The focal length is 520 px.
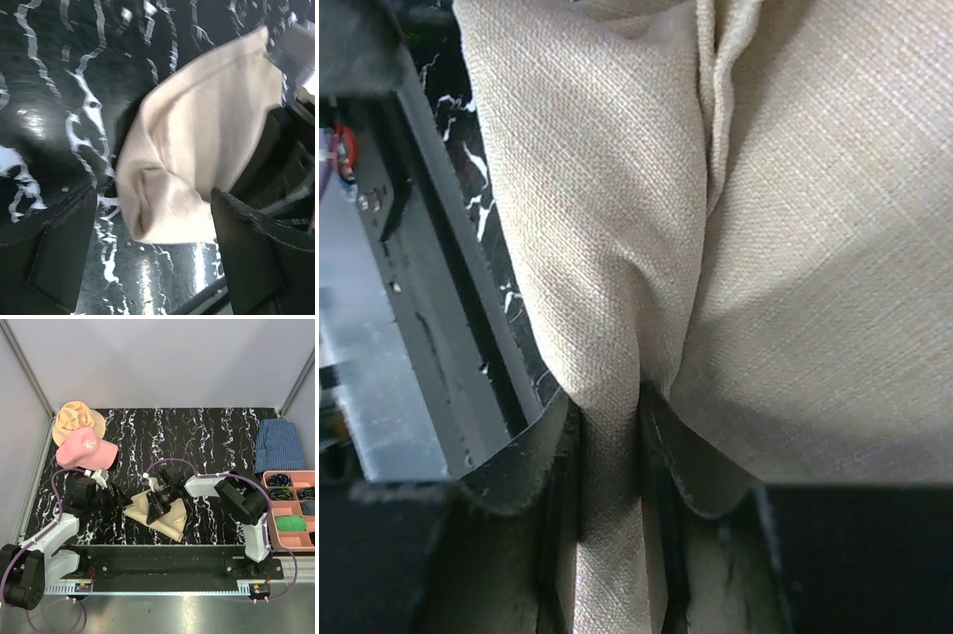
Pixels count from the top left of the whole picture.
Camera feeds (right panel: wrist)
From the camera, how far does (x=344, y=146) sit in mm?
314

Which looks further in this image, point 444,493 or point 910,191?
point 910,191

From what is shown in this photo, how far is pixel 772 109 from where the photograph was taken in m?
0.105

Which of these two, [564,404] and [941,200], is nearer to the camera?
[941,200]

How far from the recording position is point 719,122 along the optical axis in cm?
10.9

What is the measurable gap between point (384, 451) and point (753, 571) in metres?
0.570

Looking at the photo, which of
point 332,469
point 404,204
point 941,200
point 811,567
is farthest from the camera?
point 332,469

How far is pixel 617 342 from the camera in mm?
115

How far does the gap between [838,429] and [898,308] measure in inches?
1.19

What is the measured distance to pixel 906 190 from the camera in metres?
0.090

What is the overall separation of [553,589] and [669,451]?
0.031 meters

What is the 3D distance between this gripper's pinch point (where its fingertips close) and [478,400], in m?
0.148

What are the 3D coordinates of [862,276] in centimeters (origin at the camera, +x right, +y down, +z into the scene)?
(4.3, -0.8, 9.9)

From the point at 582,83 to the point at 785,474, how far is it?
0.326 feet

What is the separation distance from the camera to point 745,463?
0.443ft

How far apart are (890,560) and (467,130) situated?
8.58 inches

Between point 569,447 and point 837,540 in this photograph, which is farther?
point 569,447

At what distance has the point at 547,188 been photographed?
108 millimetres

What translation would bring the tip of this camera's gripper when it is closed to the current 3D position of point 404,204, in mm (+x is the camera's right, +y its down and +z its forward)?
(-122, -83, 134)

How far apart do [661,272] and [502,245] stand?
11.3 centimetres

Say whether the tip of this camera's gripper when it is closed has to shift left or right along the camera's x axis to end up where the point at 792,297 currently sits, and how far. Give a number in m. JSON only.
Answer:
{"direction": "right", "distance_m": 0.040}

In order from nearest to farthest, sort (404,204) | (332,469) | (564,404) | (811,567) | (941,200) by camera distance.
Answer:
(811,567) → (941,200) → (564,404) → (404,204) → (332,469)

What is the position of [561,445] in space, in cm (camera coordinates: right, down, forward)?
(-1.3, 2.3, 9.2)

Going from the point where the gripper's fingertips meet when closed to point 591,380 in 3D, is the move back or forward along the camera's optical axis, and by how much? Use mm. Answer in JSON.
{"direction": "back", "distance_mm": 34}

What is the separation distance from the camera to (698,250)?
0.120 meters

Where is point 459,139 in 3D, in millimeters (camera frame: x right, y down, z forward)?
(-75, -75, 217)

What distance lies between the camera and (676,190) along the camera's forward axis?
107mm
